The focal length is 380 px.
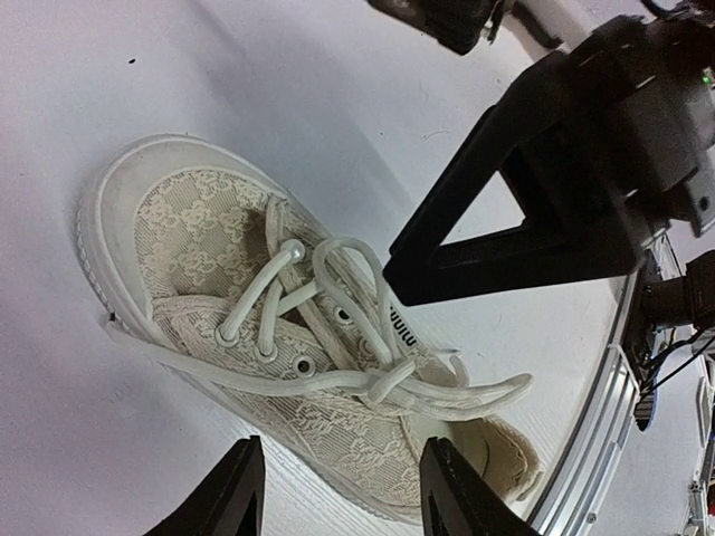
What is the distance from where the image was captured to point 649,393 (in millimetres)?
362

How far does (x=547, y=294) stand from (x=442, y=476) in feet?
0.93

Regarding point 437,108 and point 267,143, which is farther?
point 437,108

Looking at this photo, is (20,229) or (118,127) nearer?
(20,229)

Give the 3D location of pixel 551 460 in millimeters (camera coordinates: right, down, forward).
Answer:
(176, 173, 266)

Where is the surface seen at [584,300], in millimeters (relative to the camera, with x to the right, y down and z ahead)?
(245, 42, 340)

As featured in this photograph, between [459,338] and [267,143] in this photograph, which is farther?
[459,338]

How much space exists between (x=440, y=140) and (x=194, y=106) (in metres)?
0.19

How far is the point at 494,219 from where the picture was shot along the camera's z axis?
295 millimetres

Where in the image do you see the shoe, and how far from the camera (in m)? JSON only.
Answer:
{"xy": [212, 241], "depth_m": 0.154}

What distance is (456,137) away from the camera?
299 mm

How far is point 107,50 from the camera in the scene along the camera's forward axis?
0.591 ft

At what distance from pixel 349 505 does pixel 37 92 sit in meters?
0.30

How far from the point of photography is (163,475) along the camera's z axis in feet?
0.48

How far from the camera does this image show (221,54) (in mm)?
217

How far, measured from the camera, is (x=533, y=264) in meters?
0.10

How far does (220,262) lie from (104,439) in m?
0.10

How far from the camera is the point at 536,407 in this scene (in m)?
0.27
